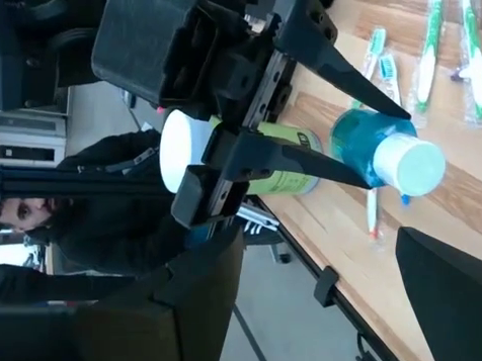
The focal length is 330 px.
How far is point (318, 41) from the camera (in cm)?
16.4
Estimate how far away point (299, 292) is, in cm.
181.1
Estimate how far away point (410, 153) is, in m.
0.126
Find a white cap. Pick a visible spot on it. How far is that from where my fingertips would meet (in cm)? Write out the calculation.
Where the fingertips would meet: at (321, 239), depth ≈ 10.9 cm
White cap: at (408, 158), depth ≈ 12.7 cm
Ahead = object depth - fingertip depth = 12.7 - 10.9 = 1.8 cm
Right of the fingertips ≈ 3.6 cm
Down from the fingertips ≈ -2.8 cm
Total distance = √(ahead² + right² + down²) = √(1.8² + 3.6² + (-2.8)²) = 4.9 cm
